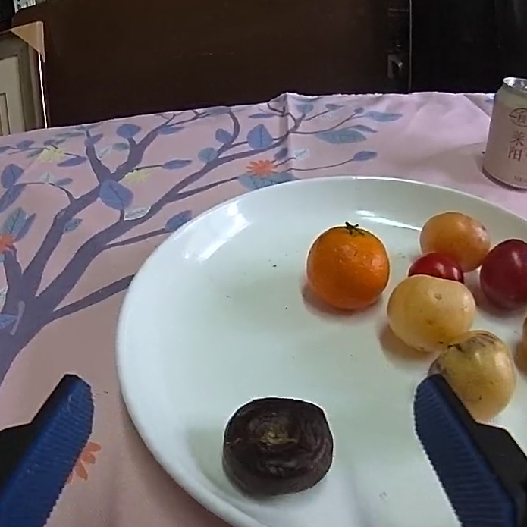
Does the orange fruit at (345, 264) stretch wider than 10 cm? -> No
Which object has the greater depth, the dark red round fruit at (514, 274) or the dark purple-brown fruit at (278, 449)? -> dark red round fruit
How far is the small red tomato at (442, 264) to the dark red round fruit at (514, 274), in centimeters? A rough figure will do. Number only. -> 4
